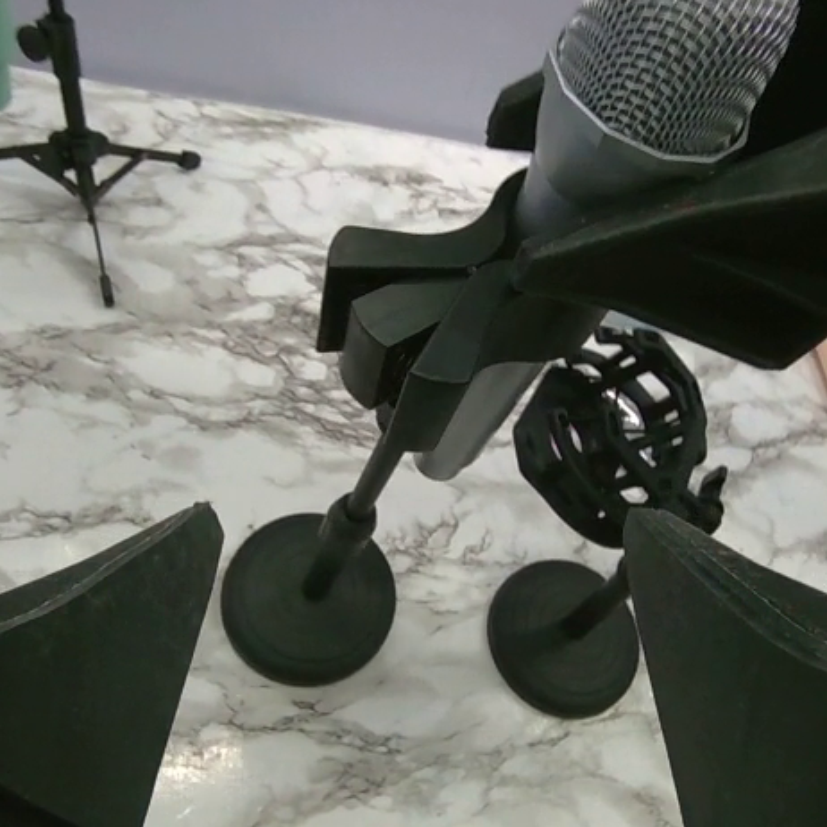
Left of the end effector or right of it, where's the microphone near (656, 85)?
Answer:
Right
Distance from the jaw tips to the microphone near (656, 85) along the approach axis? Roughly is fine.
Answer:
67 mm
